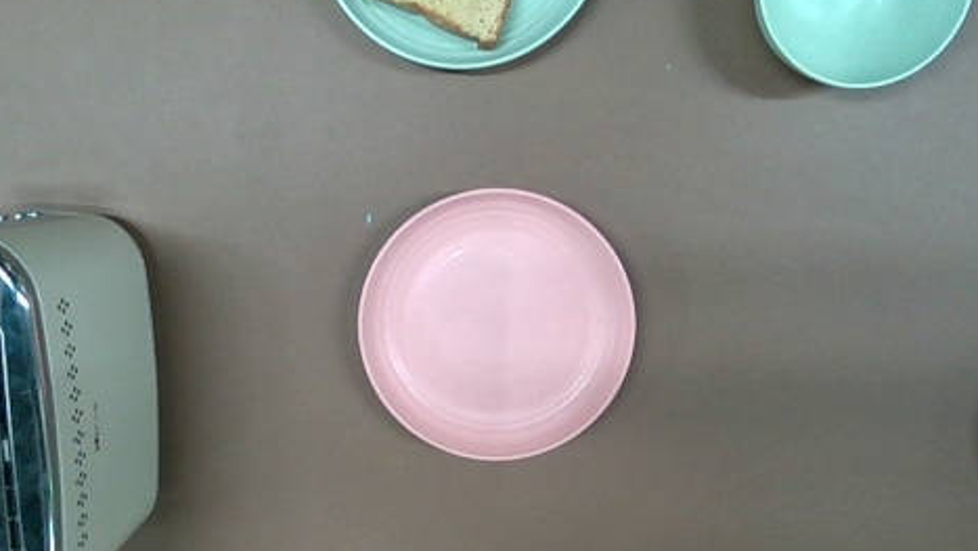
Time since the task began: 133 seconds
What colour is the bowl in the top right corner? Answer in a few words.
Light mint green
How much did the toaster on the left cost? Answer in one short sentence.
I can't tell from the photo how much the toaster cost.
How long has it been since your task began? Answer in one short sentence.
It has been 133 seconds since my task began.
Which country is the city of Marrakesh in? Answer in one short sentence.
Marrakesh is in Morocco.
The pink plate located at (499, 323) less wide than 500 mm? Write 1 for yes and 0 for no.
1
What's the camera depth reading for the pink plate located at (499, 323)? Use mm. Digits only.
605
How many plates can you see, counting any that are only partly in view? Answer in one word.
Two
